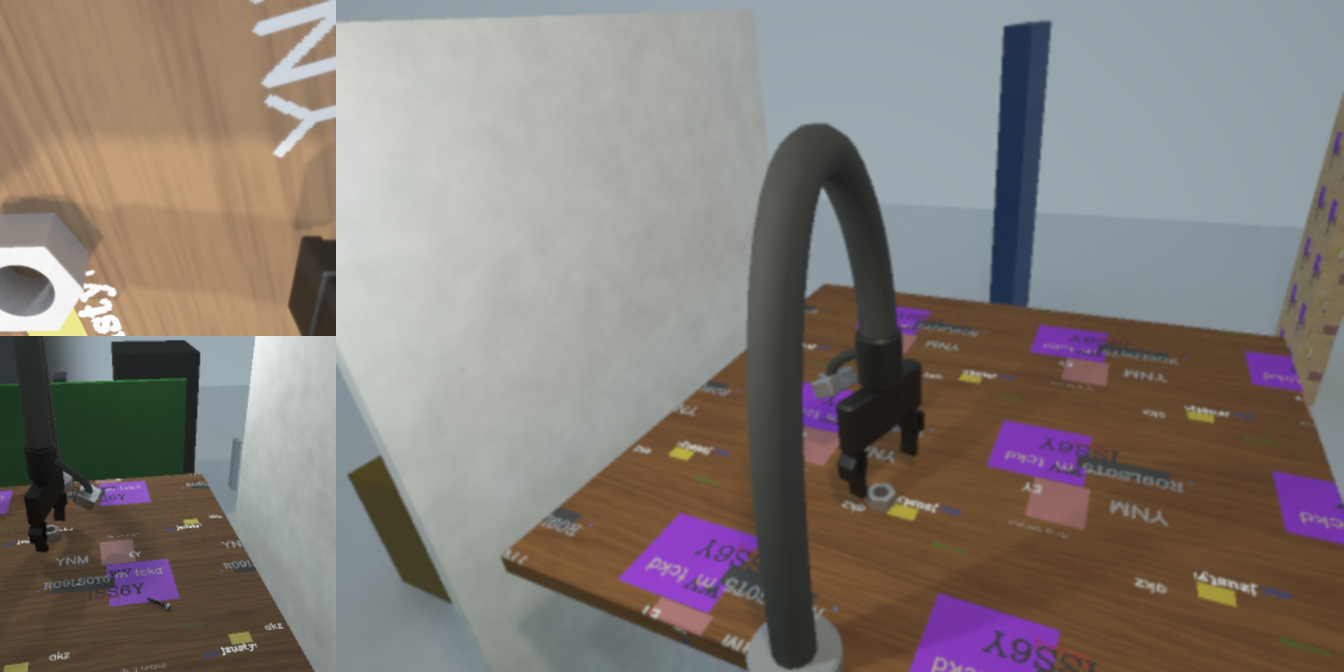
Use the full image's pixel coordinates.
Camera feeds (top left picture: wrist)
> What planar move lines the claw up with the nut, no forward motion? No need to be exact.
left 3 cm and down 2 cm
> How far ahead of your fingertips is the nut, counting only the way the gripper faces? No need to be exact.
2 cm
